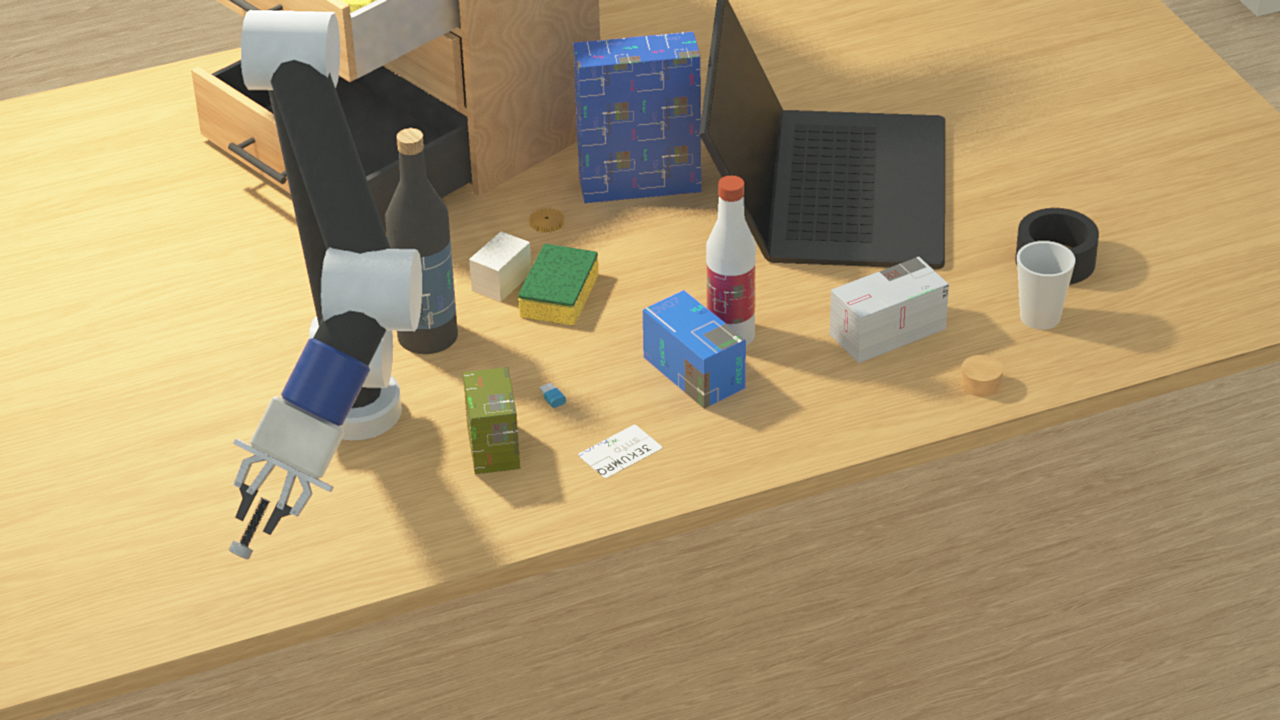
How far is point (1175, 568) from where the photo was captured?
406.2cm

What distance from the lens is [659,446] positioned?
10.252ft

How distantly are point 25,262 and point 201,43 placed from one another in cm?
191.5

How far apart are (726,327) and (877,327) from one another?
0.625ft

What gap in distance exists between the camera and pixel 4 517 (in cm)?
305.2

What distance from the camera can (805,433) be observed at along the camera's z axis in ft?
10.30

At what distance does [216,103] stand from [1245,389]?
5.997ft

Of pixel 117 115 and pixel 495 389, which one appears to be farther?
pixel 117 115

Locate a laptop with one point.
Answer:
(822, 168)

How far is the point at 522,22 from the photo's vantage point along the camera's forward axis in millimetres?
3427

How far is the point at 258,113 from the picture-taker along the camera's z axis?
347.6cm

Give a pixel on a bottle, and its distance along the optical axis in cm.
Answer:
(732, 262), 317.8 cm

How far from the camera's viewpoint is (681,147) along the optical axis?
347.1cm

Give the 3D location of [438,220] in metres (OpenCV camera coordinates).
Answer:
(-0.241, -0.167, 3.159)

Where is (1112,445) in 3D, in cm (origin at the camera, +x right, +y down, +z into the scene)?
(76.7, 13.9, 428.6)

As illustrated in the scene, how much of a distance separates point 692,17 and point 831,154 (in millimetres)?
415

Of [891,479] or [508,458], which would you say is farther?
[891,479]

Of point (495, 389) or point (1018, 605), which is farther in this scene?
point (1018, 605)

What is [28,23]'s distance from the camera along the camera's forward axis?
5347 mm
